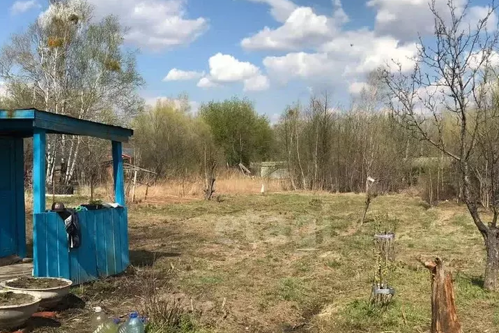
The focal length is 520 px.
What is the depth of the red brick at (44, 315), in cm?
610.5
